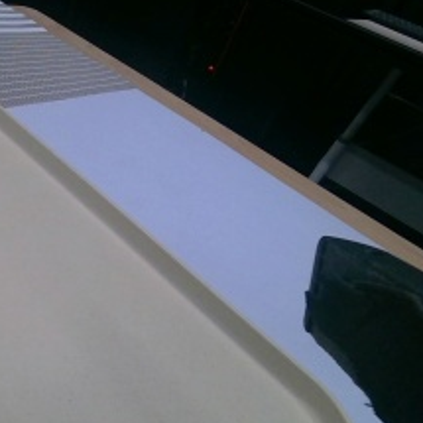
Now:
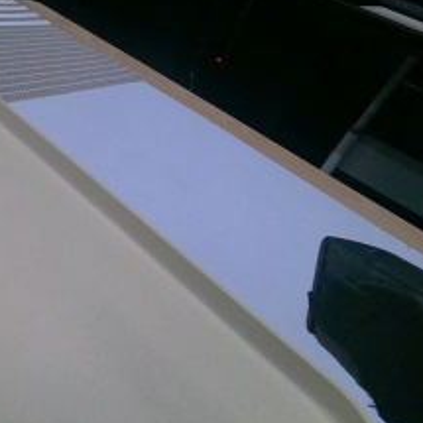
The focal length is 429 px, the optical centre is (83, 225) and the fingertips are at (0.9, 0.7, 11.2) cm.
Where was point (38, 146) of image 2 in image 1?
[34, 150]
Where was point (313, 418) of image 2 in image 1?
[296, 414]
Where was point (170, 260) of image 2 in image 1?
[160, 262]
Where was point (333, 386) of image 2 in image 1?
[316, 385]
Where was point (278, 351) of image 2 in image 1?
[263, 349]
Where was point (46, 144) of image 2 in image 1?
[42, 149]
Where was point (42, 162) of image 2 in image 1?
[38, 166]
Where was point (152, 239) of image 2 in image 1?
[144, 241]
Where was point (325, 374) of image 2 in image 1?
[308, 373]
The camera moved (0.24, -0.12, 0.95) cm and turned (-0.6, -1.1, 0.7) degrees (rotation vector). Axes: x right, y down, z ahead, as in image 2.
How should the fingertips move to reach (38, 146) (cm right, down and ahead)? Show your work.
Match in image 1: (34, 150)
Lens distortion: small
Corrected for the turn = (34, 150) rotated by (0.6, 1.1, -0.7) degrees = (41, 146)
Shift in x = 41 - 38 = 3 px, too small to triangulate
Depth ≈ 29.0 cm
Right of the camera = (x - centre x) × depth / focal length = (38 - 83) × 29.0 / 429 = -3.0 cm
Down from the camera = (y - centre y) × depth / focal length = (146 - 225) × 29.0 / 429 = -5.3 cm
From the fingertips = (right, down, depth) - fingertips = (-3.0, -5.3, 29.0) - (0.9, 0.7, 11.2) = (-3.9, -6.0, 17.8) cm
Would closing now pinch that exact spot? no
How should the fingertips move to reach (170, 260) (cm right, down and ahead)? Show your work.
Match in image 1: (160, 262)
Lens distortion: small
Corrected for the turn = (160, 262) rotated by (0.6, 1.1, -0.7) degrees = (169, 257)
Shift in y = 257 - 260 = -3 px, too small to triangulate
Depth ≈ 23.7 cm
Right of the camera = (x - centre x) × depth / focal length = (170 - 83) × 23.7 / 429 = 4.8 cm
Down from the camera = (y - centre y) × depth / focal length = (260 - 225) × 23.7 / 429 = 1.9 cm
From the fingertips = (right, down, depth) - fingertips = (4.8, 1.9, 23.7) - (0.9, 0.7, 11.2) = (3.9, 1.2, 12.5) cm
Would closing now pinch that exact spot? no
